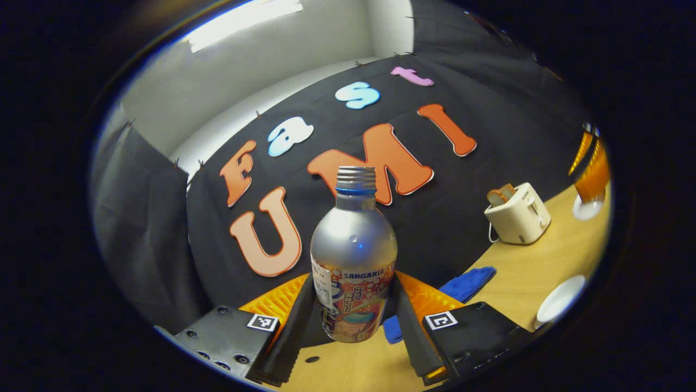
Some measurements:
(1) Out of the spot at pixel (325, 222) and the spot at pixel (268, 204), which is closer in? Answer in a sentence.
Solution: Of the spot at pixel (268, 204) and the spot at pixel (325, 222), the one nearer the lens is the spot at pixel (325, 222).
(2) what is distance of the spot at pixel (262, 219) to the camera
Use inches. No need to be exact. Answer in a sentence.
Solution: The distance between the lens and the spot at pixel (262, 219) is 23 inches.
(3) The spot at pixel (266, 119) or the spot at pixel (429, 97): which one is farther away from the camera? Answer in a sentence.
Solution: Of the pair the spot at pixel (266, 119) and the spot at pixel (429, 97), the one farther out is the spot at pixel (266, 119).
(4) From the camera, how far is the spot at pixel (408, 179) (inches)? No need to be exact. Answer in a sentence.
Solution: Along the camera's viewing axis, the spot at pixel (408, 179) is 22 inches out.
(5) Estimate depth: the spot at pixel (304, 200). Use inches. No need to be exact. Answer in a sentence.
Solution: From the look of it, the spot at pixel (304, 200) is 23 inches from the camera.
